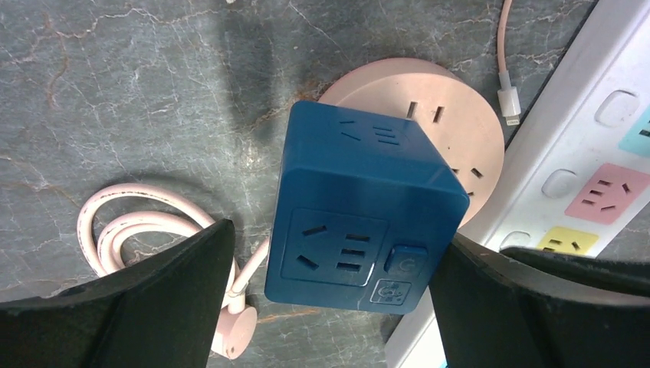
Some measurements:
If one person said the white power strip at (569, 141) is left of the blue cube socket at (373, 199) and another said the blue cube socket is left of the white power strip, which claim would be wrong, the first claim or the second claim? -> the first claim
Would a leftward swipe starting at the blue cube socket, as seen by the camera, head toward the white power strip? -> no
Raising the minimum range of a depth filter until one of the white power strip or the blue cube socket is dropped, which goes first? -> the blue cube socket
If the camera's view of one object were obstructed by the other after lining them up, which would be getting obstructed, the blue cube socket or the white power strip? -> the white power strip
